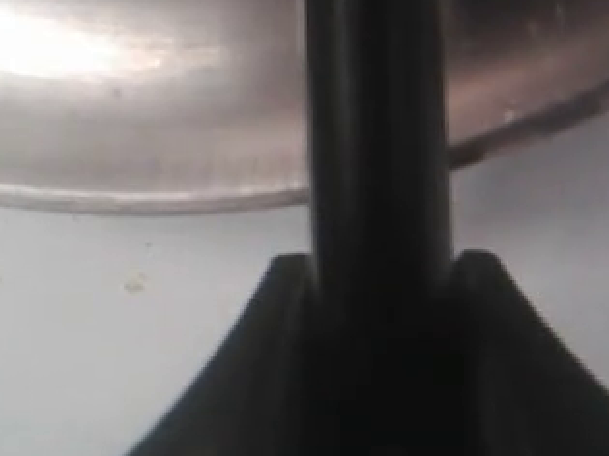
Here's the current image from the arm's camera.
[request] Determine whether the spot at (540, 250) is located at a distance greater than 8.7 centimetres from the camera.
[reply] yes
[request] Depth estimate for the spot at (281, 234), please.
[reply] Somewhere near 15.9 centimetres.
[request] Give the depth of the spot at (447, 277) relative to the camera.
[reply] Roughly 10.3 centimetres from the viewpoint.
